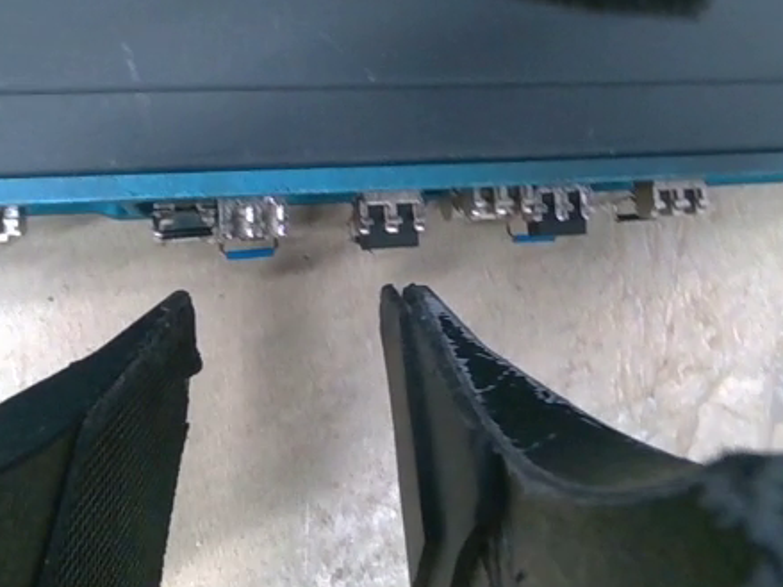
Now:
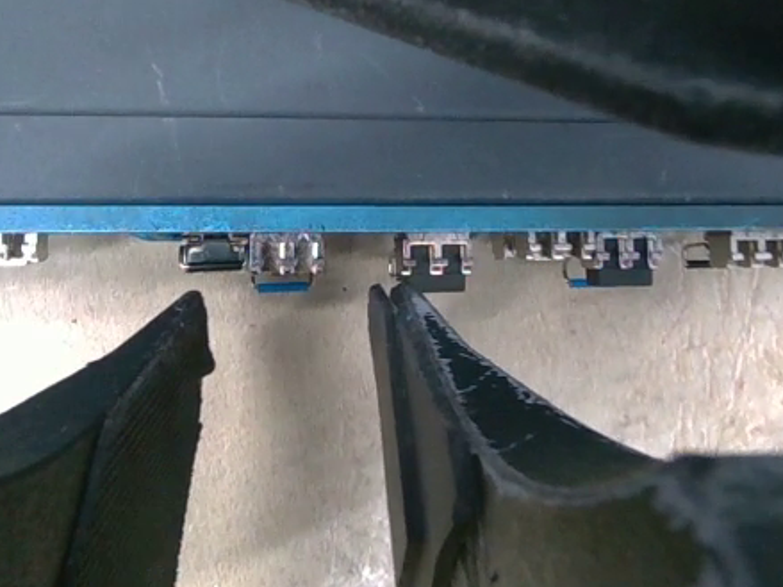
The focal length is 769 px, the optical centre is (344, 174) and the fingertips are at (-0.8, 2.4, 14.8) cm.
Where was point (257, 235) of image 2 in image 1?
[226, 200]
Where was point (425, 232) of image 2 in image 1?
[380, 191]
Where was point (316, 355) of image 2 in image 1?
[283, 321]
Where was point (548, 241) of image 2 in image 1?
[492, 197]
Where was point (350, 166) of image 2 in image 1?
[310, 132]
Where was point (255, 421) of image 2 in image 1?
[229, 386]
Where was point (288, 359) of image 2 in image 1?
[257, 325]
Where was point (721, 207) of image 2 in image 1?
[642, 159]
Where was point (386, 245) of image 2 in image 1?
[346, 212]
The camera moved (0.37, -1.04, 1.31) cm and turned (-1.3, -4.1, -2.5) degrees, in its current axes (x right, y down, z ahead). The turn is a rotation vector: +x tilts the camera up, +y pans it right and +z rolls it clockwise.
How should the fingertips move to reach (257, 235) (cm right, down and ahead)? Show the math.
In image 1: (226, 200)
Lens distortion: small
With the camera's turn undone = (226, 200) rotated by (1.3, 4.1, 2.5) degrees = (281, 178)
Disparity in y = 178 - 235 = -57 px
Pixels from centre = 178 - 174 = 4 px
Depth = (focal length · move down - pixels from centre · move ahead) / disparity = (769 · (-1.04) - 4 · 1.31) / (-57) = (-799.76 - 5.24) / (-57) = -805 / (-57) = 14.1 cm
Right of the camera = (x - centre x) · depth / focal length = (257 - 344) · 14.1 / 769 = -1.6 cm
Down from the camera = (y - centre y) · depth / focal length = (235 - 174) · 14.1 / 769 = 1.1 cm
From the fingertips = (right, down, depth) - fingertips = (-1.6, 1.1, 14.1) - (-0.8, 2.4, 14.8) = (-0.8, -1.3, -0.7) cm
Would the fingertips close on that exact spot? maybe
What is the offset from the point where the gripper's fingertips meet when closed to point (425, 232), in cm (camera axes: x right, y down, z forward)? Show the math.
In image 1: (380, 191)
Lens distortion: small
With the camera's turn undone = (380, 191) rotated by (1.3, 4.1, 2.5) degrees = (435, 176)
Disparity in y = 176 - 232 = -56 px
Pixels from centre = 176 - 174 = 2 px
Depth = (focal length · move down - pixels from centre · move ahead) / disparity = (769 · (-1.04) - 2 · 1.31) / (-56) = (-799.76 - 2.62) / (-56) = -802.38 / (-56) = 14.3 cm
Right of the camera = (x - centre x) · depth / focal length = (425 - 344) · 14.3 / 769 = 1.5 cm
Down from the camera = (y - centre y) · depth / focal length = (232 - 174) · 14.3 / 769 = 1.1 cm
From the fingertips = (right, down, depth) - fingertips = (1.5, 1.1, 14.3) - (-0.8, 2.4, 14.8) = (2.3, -1.3, -0.5) cm
Would the fingertips close on that exact spot? maybe
